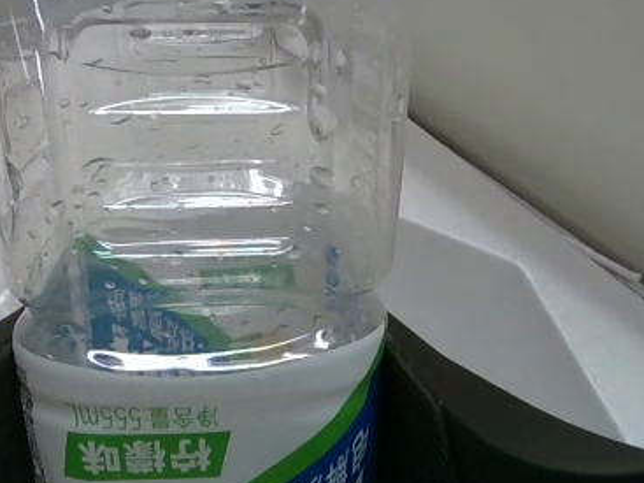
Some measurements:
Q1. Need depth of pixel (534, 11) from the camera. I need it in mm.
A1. about 519 millimeters

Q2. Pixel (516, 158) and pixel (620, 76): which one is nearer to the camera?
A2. pixel (620, 76)

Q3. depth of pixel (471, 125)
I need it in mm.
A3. about 642 millimeters

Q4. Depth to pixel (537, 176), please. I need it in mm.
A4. about 630 millimeters

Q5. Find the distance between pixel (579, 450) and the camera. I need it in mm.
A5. about 76 millimeters

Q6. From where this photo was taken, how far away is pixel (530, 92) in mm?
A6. about 571 millimeters

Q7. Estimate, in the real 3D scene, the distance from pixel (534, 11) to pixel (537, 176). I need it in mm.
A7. about 160 millimeters

